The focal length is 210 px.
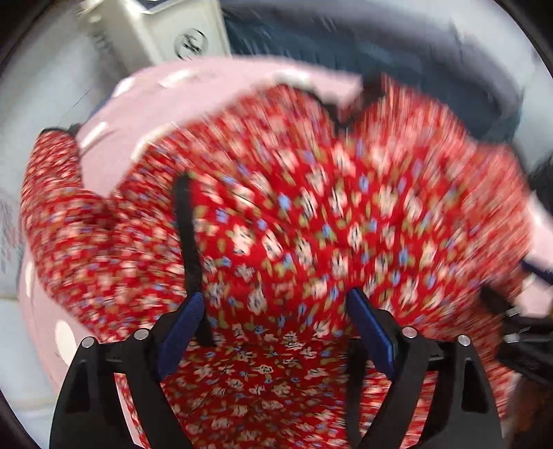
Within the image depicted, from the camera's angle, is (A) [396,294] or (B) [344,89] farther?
(B) [344,89]

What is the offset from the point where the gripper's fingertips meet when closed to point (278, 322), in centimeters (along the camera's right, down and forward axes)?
(0.2, 2.6, 0.5)

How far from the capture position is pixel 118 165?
0.22 m

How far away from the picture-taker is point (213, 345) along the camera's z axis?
0.13m

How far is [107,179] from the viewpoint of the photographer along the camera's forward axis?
216 millimetres

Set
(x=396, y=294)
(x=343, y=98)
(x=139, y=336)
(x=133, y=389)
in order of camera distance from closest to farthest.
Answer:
(x=133, y=389) → (x=139, y=336) → (x=396, y=294) → (x=343, y=98)

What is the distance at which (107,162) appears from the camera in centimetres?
22.6

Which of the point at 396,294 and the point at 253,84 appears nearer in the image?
the point at 396,294

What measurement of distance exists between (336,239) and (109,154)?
32.8cm

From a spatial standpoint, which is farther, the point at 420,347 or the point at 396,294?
the point at 396,294

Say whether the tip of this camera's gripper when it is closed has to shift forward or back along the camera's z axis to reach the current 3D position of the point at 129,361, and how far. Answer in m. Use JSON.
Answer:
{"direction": "back", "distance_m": 0.080}

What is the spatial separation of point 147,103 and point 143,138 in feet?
0.32

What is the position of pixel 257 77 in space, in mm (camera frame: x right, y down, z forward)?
(-25, -216, 238)

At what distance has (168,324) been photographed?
8.0 centimetres

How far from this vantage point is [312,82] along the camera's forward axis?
0.23 meters

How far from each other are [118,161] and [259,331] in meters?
0.28

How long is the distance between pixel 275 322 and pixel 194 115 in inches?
9.82

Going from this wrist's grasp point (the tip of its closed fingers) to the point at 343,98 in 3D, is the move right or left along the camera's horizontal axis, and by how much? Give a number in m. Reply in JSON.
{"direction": "right", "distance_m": 0.083}

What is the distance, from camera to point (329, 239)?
0.14 meters

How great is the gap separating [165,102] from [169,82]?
0.07 m

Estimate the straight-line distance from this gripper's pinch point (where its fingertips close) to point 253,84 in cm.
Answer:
25.6

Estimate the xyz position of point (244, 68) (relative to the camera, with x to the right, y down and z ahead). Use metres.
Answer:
(-0.048, -0.251, 0.251)

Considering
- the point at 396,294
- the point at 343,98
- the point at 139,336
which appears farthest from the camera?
the point at 343,98

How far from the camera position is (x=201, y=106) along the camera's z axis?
228mm

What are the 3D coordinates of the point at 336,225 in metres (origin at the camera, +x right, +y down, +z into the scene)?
(0.044, -0.006, 0.147)

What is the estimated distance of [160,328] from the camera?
0.08 metres

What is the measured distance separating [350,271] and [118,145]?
0.34 m
